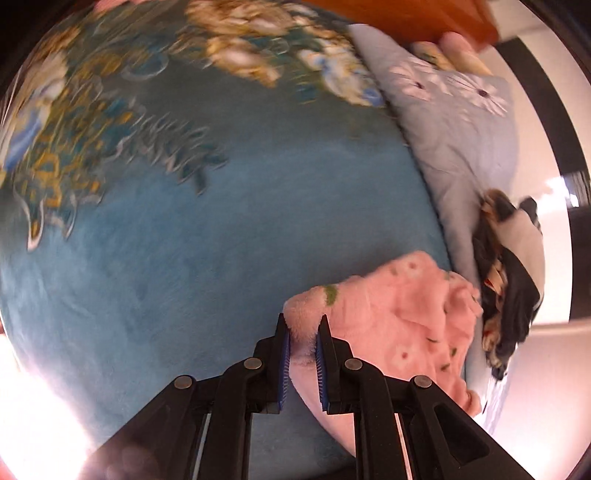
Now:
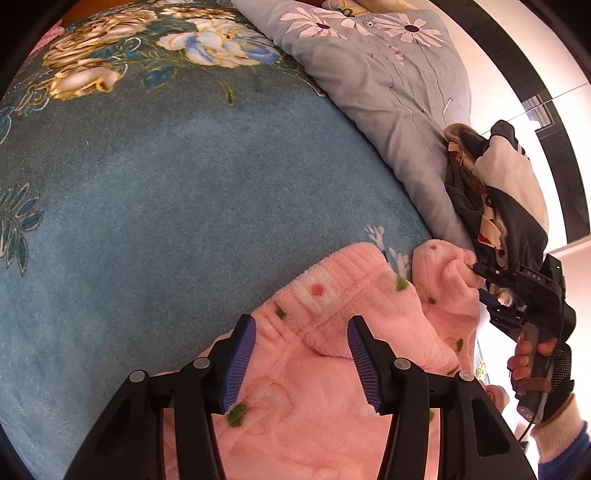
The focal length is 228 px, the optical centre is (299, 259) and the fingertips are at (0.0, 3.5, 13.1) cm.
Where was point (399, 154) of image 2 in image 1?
[447, 206]
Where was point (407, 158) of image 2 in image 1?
[452, 211]
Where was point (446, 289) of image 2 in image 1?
[454, 307]
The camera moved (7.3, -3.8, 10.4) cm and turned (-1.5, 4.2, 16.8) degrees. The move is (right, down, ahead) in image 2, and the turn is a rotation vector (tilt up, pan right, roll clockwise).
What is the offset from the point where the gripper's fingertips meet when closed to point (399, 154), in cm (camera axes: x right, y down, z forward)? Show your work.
Same point in image 1: (447, 206)
Lens distortion: too large to triangulate
Estimated depth ≈ 26.8 cm
Right of the camera ≈ 13.8 cm
Down from the camera ≈ -14.4 cm
Offset = (right, down, depth) − fingertips = (13.8, -14.4, 26.8) − (0.0, 3.5, 13.1) = (13.8, -17.9, 13.7) cm
Between the fingers? no
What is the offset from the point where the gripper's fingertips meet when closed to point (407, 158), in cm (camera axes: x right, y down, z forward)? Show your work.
Same point in image 1: (452, 211)
Lens distortion: too large to triangulate
Estimated depth ≈ 26.7 cm
Right of the camera ≈ 15.1 cm
Down from the camera ≈ -14.0 cm
Offset = (right, down, depth) − fingertips = (15.1, -14.0, 26.7) − (0.0, 3.5, 13.1) = (15.1, -17.5, 13.6) cm
Between the fingers? no
